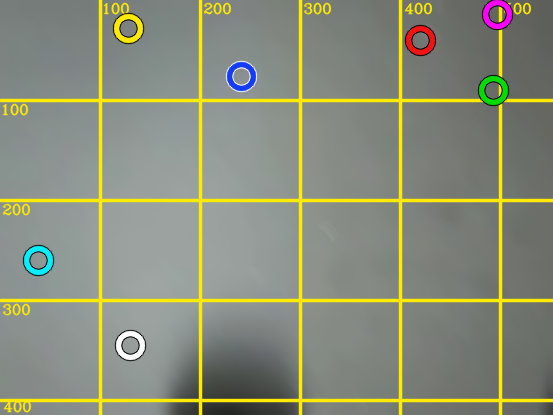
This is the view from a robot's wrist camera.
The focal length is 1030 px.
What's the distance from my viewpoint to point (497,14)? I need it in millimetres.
462 mm
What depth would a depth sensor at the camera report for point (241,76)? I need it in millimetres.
457 mm
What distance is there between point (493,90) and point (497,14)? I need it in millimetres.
32 mm
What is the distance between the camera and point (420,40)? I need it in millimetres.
462 mm
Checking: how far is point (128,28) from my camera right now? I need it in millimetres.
445 mm
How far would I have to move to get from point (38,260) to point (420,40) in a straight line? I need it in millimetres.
195 mm
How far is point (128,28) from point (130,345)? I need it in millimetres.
149 mm
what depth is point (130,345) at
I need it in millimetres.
486 mm
